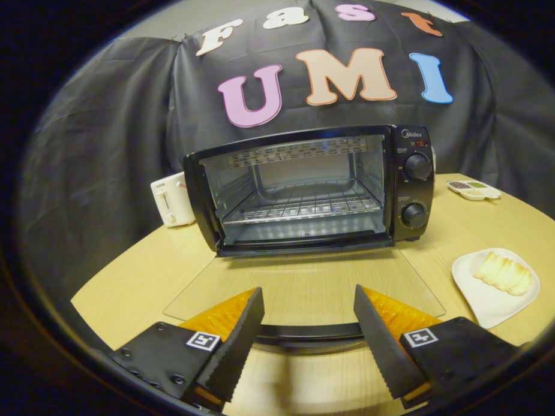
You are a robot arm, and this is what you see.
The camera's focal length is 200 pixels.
### Locate the small white toaster and estimate the distance from the camera (inches).
(170, 199), 20.5 inches

